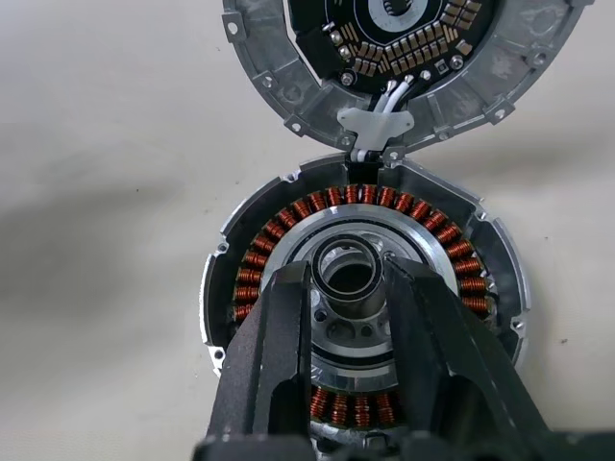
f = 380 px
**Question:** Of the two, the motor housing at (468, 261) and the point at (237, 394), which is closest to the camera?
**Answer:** the point at (237, 394)

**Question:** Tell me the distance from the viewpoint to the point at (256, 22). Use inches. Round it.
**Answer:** 4 in

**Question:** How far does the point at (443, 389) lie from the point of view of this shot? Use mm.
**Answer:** 62 mm

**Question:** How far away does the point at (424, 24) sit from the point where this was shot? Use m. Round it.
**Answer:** 0.10 m

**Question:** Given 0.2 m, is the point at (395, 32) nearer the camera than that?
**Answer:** yes

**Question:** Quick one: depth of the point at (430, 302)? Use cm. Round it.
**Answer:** 7 cm

